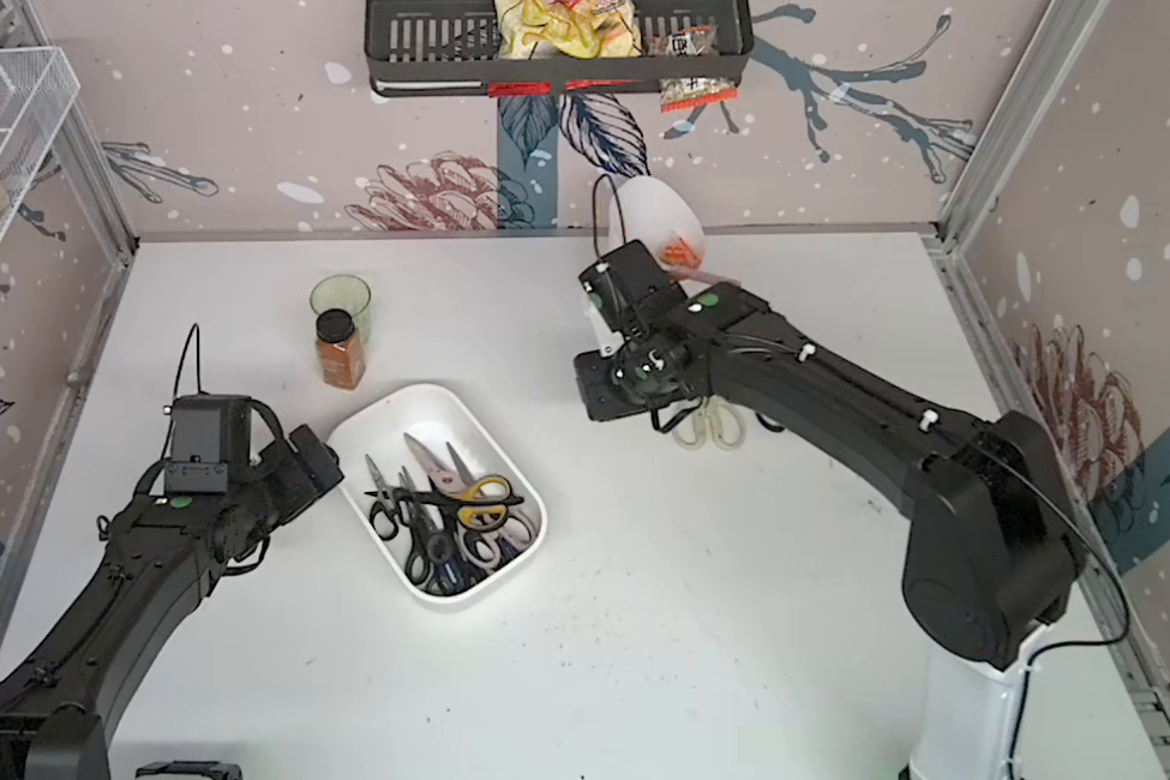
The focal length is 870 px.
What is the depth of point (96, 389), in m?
1.080
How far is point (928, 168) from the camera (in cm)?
122.6
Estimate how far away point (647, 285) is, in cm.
72.7
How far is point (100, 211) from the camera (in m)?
1.203
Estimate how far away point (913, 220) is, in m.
1.279
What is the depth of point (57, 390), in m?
1.125
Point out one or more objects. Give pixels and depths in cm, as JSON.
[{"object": "green glass cup", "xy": [336, 292], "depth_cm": 109.7}, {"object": "red sweet pepper spice bottle", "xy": [341, 348], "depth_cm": 101.7}]
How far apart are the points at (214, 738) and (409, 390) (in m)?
0.392
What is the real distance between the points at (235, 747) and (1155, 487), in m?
0.959
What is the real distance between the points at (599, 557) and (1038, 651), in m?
0.448
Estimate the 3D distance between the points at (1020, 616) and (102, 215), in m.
1.140
